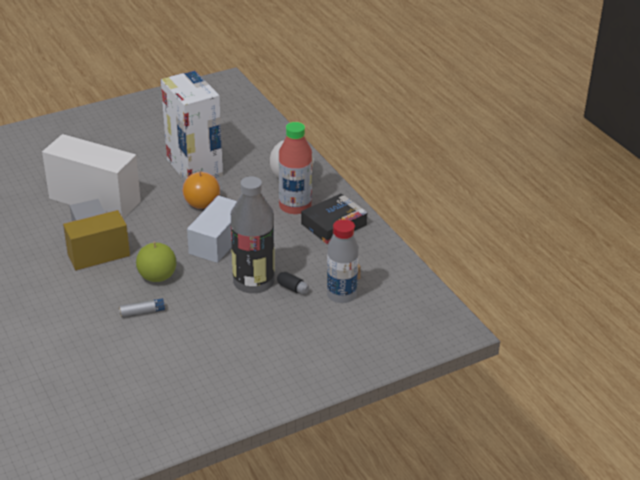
How much distance separates the camera from the box @ (212, 231)? A rough figure will do. Write numbers in words. Six feet
Tell me how far into the scene the plug @ (292, 283) sits, measured from the camera. A rough figure will do. Write numbers in words. Six feet
What's the distance from my viewpoint to the battery @ (142, 307)? A rough figure will do. Write numbers in words. Six feet
Can you tell how far the spot at pixel (115, 228) is from the camera? A rough figure will do. Write numbers in words. Six feet
the depth at the spot at pixel (426, 158)? A rough figure will do. Write numbers in words. Eleven feet
distance from camera to the spot at pixel (501, 217)? A rough figure will do. Write numbers in words. Eleven feet
Estimate how far from the lens the spot at pixel (246, 235) is. A rough figure will do. Write numbers in words. Six feet
